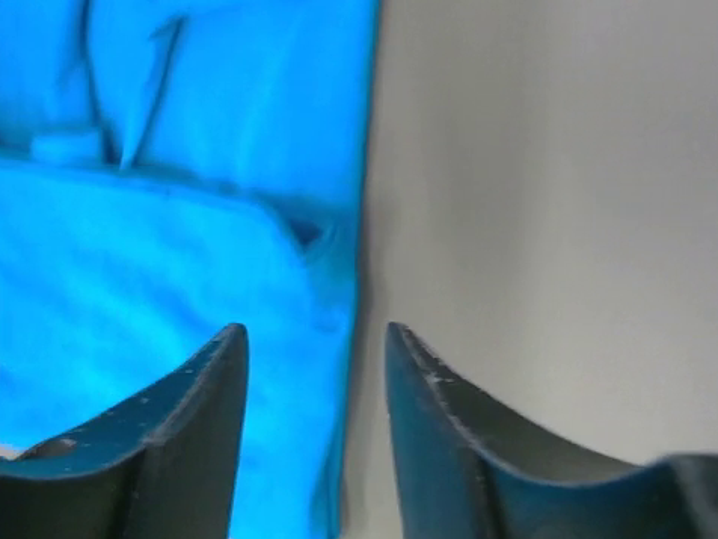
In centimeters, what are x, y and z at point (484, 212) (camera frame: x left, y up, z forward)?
(-4.7, 2.2, 22.3)

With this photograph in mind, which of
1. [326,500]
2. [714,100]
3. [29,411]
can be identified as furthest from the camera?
[29,411]

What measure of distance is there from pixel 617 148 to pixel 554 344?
74mm

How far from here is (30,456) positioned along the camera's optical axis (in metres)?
0.069

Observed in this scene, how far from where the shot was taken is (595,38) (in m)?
0.197

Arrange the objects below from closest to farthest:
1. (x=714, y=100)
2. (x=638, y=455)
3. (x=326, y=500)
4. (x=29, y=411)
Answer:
(x=714, y=100)
(x=638, y=455)
(x=326, y=500)
(x=29, y=411)

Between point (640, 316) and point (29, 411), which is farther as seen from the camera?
point (29, 411)

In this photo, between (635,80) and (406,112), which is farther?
(406,112)

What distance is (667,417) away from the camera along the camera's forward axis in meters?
0.215

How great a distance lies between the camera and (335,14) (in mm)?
218

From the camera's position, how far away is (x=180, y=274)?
27.0 cm

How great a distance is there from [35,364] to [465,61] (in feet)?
0.908

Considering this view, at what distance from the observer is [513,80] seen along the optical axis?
0.687 feet

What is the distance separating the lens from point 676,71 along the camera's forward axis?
0.191 metres

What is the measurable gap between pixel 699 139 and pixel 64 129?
26.7cm

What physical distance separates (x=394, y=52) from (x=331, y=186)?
57 millimetres

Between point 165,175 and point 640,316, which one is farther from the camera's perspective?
point 165,175

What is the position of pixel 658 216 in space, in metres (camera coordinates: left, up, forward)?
(-0.101, 0.018, 0.202)

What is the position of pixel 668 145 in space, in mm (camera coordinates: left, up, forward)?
(-101, 41, 196)

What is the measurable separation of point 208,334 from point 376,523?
0.115m

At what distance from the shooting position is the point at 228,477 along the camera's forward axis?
0.370ft

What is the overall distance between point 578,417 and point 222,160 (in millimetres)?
176

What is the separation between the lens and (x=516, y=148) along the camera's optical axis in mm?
214
